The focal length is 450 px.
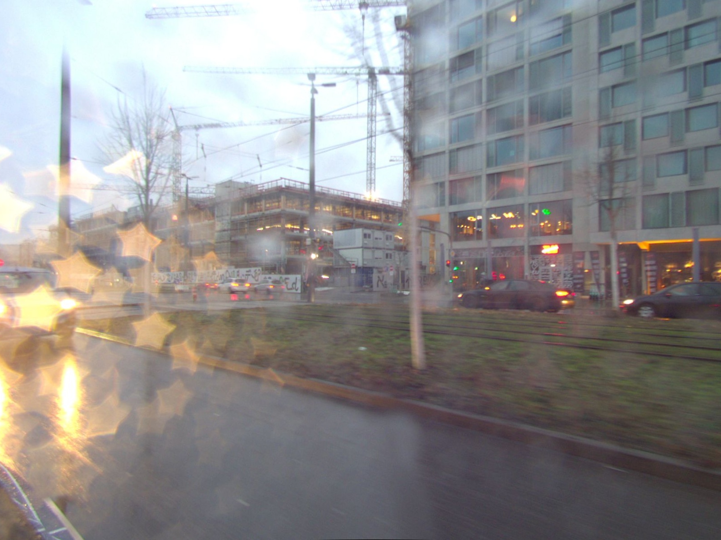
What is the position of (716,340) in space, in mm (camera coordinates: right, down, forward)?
(7266, 1405, 8912)

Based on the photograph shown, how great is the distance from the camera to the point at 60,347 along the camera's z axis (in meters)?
10.6

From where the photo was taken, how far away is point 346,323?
13.3 metres

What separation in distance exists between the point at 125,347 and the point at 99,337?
1.98 meters

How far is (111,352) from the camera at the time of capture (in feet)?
30.6

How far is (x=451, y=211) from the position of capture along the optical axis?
149ft

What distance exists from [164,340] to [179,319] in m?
6.32

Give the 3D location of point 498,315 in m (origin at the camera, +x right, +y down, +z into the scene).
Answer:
(4.87, 1.57, 15.68)

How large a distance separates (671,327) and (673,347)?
441 centimetres

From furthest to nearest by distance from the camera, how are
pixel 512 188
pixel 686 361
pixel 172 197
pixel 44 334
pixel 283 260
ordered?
pixel 283 260, pixel 512 188, pixel 172 197, pixel 44 334, pixel 686 361

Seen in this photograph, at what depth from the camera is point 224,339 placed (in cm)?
1018

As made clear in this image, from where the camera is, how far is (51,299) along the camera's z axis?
11.2 m

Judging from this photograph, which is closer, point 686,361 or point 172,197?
point 686,361

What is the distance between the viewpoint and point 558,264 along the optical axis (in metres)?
38.1

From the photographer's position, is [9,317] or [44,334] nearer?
[9,317]

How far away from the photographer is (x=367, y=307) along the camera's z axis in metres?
20.9

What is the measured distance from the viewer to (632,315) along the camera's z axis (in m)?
14.4

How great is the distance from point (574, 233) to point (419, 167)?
114 feet

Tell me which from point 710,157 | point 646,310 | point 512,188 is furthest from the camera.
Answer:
point 512,188

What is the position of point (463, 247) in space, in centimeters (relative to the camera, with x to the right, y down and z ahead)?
(1027, -214, 4436)

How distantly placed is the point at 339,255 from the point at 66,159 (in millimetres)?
51484

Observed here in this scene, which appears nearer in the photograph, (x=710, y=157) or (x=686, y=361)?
(x=686, y=361)

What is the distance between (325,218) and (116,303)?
191ft
